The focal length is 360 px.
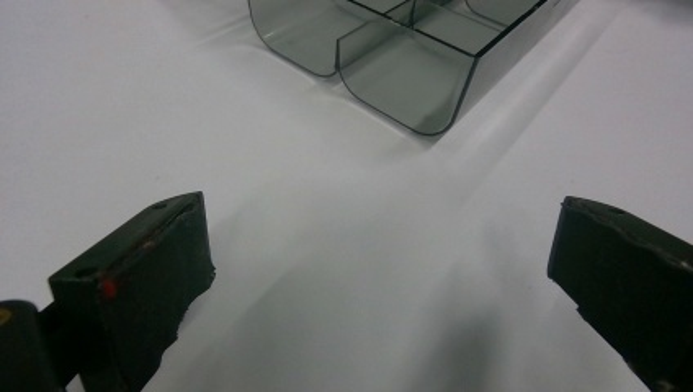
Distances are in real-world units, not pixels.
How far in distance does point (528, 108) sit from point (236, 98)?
0.14 meters

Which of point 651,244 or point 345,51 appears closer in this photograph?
point 651,244

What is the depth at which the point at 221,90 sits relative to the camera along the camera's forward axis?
17.2 cm

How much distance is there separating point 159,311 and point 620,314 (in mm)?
92

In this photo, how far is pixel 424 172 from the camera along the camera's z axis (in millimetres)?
148

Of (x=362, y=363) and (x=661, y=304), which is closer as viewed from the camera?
(x=661, y=304)

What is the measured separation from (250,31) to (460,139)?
13.5 centimetres

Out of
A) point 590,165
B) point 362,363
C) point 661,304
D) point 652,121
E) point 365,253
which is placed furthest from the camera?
point 652,121

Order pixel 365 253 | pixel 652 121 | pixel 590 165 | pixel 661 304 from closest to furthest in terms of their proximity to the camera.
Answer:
pixel 661 304
pixel 365 253
pixel 590 165
pixel 652 121

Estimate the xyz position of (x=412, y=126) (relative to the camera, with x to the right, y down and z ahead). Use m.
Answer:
(0.029, -0.031, 0.159)

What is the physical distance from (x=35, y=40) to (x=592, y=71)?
12.09 inches

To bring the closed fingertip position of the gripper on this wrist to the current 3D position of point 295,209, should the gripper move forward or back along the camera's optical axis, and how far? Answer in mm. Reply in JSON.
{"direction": "forward", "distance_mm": 21}

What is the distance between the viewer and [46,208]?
0.13 meters

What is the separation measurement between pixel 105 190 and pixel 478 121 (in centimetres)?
16.2

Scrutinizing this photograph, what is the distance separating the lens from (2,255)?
11.8 cm

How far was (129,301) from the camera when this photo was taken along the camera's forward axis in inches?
2.38

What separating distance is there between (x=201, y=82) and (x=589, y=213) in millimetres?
170

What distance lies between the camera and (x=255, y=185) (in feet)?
0.46

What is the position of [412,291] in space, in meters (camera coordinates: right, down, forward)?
(0.022, 0.032, 0.117)

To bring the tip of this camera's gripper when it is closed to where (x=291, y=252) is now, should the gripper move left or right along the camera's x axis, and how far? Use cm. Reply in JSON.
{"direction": "left", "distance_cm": 2.9}

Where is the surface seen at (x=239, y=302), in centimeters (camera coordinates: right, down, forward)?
(-3.4, 3.4, 11.3)

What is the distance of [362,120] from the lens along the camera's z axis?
16.4cm

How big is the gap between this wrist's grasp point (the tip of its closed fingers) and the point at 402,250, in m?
0.02

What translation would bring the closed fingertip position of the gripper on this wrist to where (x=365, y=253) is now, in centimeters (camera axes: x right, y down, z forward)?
(-0.3, 1.3, 1.1)

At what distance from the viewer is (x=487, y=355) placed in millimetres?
107

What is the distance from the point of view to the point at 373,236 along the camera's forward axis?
12.9cm

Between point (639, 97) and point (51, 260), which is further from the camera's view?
point (639, 97)
